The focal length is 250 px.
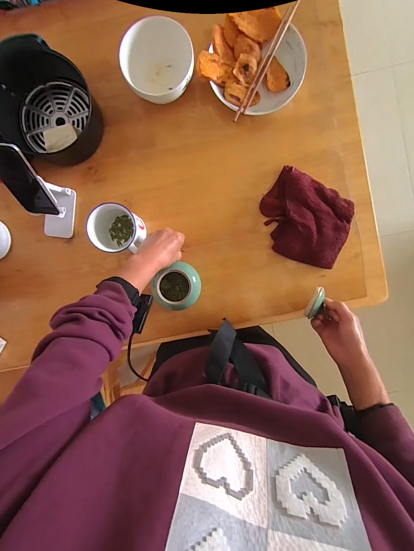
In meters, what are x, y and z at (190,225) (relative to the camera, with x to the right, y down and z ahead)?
(-0.039, -0.114, 0.577)

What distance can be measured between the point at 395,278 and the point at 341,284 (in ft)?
4.110

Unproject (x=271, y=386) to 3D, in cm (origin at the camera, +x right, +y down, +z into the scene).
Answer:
(8.5, 14.7, 33.5)

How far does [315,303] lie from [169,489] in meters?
0.384

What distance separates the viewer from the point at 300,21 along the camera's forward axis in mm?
536

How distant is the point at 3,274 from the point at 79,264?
7.56 inches

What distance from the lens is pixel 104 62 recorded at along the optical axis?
1.868ft

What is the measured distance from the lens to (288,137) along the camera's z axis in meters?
0.547

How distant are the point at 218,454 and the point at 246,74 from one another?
0.656m

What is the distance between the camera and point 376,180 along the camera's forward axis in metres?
1.424

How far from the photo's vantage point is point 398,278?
148.9 cm

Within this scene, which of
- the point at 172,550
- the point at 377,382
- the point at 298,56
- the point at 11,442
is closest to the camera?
the point at 172,550

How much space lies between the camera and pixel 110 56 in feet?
1.874

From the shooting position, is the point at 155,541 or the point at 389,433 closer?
the point at 155,541

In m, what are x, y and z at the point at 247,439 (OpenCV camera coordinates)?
(0.038, 0.152, 0.233)

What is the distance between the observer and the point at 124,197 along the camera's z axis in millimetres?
583

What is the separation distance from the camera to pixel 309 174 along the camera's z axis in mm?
549

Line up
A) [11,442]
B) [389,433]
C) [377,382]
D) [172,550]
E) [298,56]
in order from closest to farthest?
[172,550] < [11,442] < [389,433] < [377,382] < [298,56]

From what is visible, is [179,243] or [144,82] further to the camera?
[144,82]

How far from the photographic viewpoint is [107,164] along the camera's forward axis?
59.2 cm

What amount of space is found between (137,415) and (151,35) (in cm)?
68.4

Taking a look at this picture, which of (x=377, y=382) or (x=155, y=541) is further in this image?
(x=377, y=382)

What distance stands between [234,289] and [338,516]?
421mm
